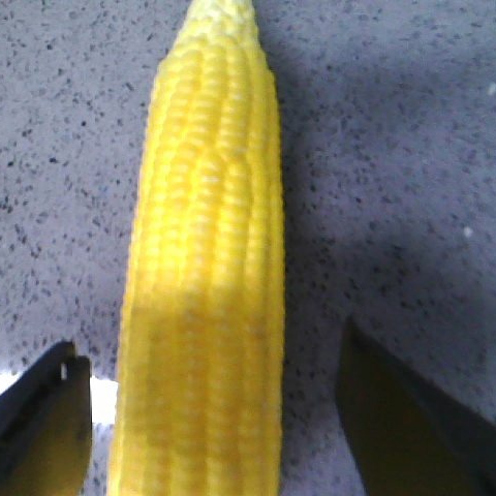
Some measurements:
From the fingertips, how far forward (along the gripper axis) is the bright yellow corn cob @ (200,364)?
Answer:
Around 0.7 inches.
Is my end effector aligned on the bright yellow corn cob @ (200,364) inside 0.89 inches? Write 1 for yes and 0 for no.
Answer:
1
